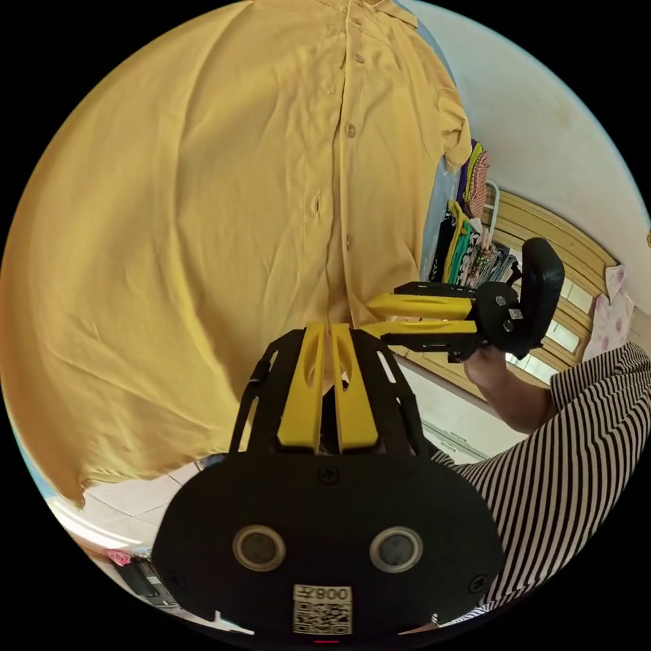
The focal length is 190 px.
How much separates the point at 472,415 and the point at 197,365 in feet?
6.386

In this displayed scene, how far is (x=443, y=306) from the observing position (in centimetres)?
16.0

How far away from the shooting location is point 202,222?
0.225 feet

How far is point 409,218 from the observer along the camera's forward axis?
21.1 centimetres

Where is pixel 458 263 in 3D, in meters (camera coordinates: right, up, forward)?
(0.363, 0.189, 0.433)

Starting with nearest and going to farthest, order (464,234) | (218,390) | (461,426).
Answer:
(218,390) < (464,234) < (461,426)

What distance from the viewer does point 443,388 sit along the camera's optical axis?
1446 mm

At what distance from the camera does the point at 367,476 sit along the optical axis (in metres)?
0.046

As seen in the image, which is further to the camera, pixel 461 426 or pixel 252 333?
pixel 461 426

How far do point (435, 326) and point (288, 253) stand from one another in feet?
0.426

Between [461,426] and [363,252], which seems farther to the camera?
[461,426]

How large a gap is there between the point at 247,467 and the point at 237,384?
0.083 meters

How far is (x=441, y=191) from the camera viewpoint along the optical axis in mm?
329

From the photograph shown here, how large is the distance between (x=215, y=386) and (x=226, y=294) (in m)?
0.061

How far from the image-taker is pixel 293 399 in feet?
0.248

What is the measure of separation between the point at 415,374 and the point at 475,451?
1106 mm

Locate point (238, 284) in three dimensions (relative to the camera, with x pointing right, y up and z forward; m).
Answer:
(-0.050, 0.027, 0.099)

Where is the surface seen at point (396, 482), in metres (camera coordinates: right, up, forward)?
(0.020, -0.044, 0.044)

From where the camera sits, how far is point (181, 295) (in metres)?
0.076

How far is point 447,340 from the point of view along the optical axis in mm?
144

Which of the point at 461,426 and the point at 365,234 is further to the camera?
the point at 461,426

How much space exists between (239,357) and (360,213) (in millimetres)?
152

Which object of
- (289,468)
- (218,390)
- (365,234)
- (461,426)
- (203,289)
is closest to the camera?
(289,468)
